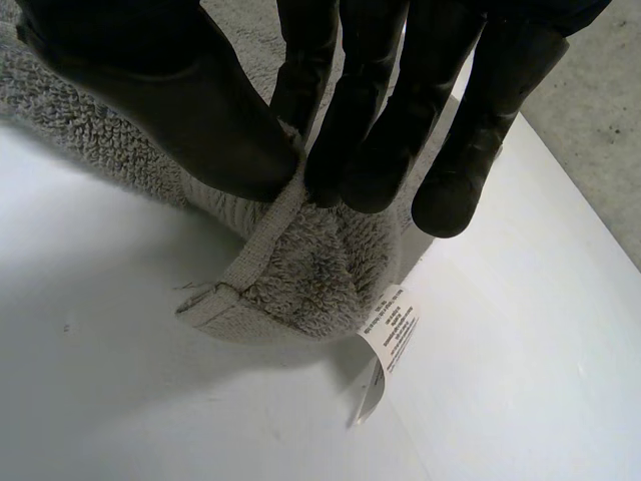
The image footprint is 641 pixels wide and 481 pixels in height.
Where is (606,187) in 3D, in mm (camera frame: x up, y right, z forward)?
(69, 402, 542)

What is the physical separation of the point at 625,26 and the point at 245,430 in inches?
25.60

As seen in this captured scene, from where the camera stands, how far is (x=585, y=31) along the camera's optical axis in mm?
529

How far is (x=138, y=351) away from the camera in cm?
12.1

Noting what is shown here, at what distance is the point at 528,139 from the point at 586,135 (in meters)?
0.08

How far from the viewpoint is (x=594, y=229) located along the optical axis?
51.6 cm

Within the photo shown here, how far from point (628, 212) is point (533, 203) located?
0.671ft

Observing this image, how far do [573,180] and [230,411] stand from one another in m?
0.61

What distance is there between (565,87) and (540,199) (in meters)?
0.21

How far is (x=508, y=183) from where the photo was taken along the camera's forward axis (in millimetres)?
431

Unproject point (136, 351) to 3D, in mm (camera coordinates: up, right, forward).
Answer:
(-35, -56, 121)

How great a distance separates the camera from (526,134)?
22.24 inches

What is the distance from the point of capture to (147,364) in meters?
0.12

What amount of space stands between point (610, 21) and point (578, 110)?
0.365ft

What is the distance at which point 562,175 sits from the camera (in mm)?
553

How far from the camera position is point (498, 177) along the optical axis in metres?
0.43

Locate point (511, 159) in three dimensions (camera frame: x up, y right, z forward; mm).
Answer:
(96, 242, 489)

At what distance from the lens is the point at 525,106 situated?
0.59 metres
